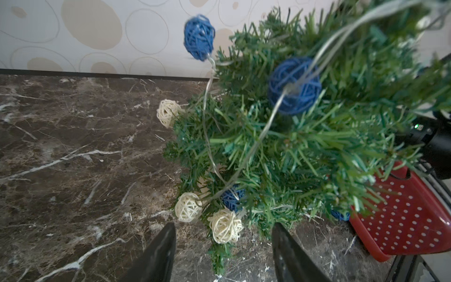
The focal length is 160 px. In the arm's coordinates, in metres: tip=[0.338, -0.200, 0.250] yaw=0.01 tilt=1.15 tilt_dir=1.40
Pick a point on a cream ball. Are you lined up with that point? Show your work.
Cream ball: pixel (225, 228)
Where the gripper would land, going straight down: (172, 254)
Gap right in the image ≈ 0.023 m
Gap up in the image ≈ 0.011 m
Image right, in the arm's axes = (cos(yaw), sin(yaw)) = (cos(0.01), sin(0.01)) = (1.000, 0.010)
Image up, in the arm's axes = (-sin(yaw), cos(yaw)) = (-0.010, 1.000)
Move = gap right × image right + gap up × image up = 0.023 × (1.000, 0.010) + 0.011 × (-0.010, 1.000) = (0.023, 0.011) m
New position = tip + move = (0.338, -0.200) + (0.023, 0.011) = (0.361, -0.189) m
Length of the move = √(0.023² + 0.011²) = 0.025 m
Lined up (within 0.02 m)? 0.025 ≥ 0.02, so no
